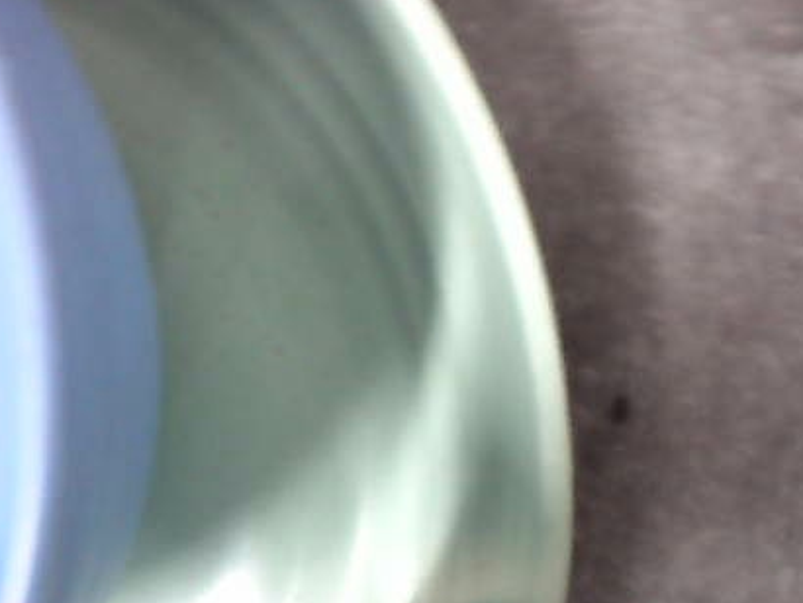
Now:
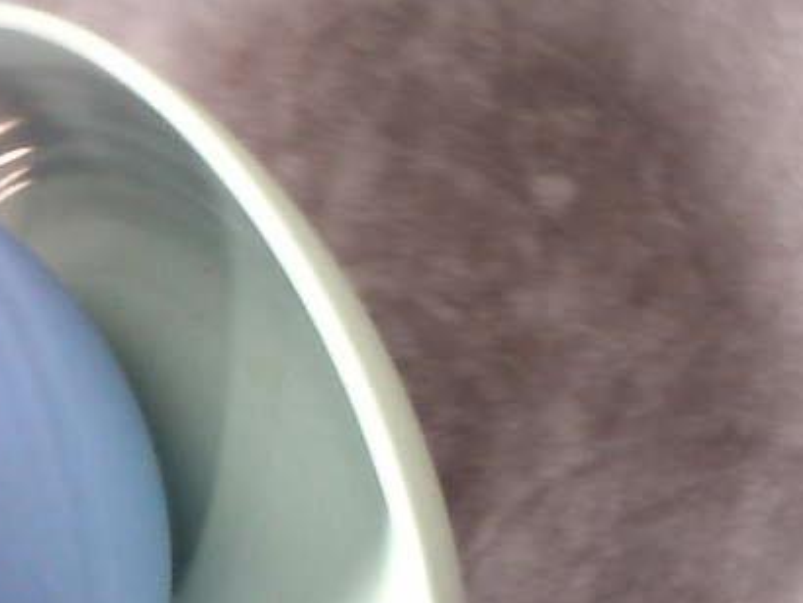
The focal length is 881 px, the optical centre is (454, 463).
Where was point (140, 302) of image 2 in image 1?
out of view
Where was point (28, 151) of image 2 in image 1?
out of view
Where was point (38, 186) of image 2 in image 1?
out of view
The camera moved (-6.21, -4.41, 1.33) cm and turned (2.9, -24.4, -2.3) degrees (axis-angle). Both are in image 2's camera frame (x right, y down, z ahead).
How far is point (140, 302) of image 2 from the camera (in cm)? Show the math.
Same point in image 1: out of view, so can't triangulate
Depth by eye ≈ 17.4 cm
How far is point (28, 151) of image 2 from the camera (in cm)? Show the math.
Same point in image 1: out of view, so can't triangulate
Depth by eye ≈ 16.9 cm
